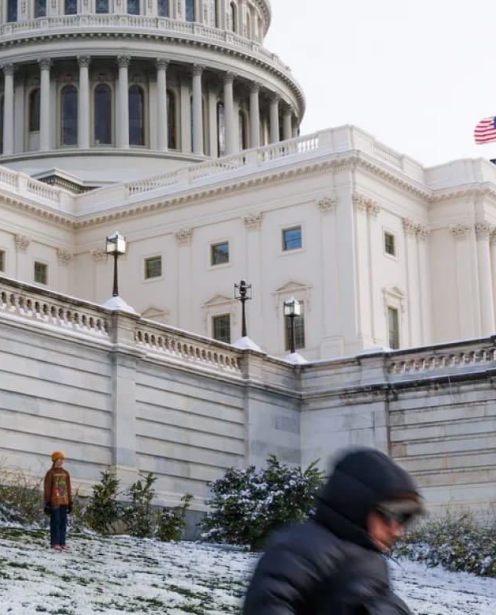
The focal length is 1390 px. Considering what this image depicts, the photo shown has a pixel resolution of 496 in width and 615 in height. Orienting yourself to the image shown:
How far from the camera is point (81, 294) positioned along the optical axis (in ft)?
243

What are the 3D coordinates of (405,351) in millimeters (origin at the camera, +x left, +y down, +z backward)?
(-4620, 1291, -40748)

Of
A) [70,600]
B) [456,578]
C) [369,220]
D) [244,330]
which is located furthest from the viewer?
[369,220]

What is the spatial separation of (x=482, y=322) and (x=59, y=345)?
38.3 m

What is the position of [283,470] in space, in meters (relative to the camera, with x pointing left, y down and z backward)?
(-0.85, 3.88, -33.17)

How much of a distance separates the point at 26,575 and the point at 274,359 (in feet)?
77.1

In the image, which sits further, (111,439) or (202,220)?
(202,220)

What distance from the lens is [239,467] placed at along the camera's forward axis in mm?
39066

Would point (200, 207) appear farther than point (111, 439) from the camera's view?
Yes

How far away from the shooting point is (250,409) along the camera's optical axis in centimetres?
4008

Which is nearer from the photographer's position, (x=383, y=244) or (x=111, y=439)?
(x=111, y=439)

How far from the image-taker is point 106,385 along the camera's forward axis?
3510 cm

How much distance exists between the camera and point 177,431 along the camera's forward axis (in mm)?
37253

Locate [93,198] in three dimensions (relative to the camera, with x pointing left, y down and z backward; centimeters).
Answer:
(840, -598, -7646)

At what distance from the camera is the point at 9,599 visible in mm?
15720

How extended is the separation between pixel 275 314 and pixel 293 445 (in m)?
24.4

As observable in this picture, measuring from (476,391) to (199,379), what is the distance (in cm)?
771

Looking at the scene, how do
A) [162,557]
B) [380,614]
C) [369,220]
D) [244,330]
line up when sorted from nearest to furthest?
[380,614], [162,557], [244,330], [369,220]

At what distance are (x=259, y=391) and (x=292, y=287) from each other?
25.7m

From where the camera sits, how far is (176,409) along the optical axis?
122 ft

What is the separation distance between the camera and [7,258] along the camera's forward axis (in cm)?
7204

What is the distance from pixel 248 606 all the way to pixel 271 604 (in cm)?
13

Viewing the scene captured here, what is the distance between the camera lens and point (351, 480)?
20.3 feet
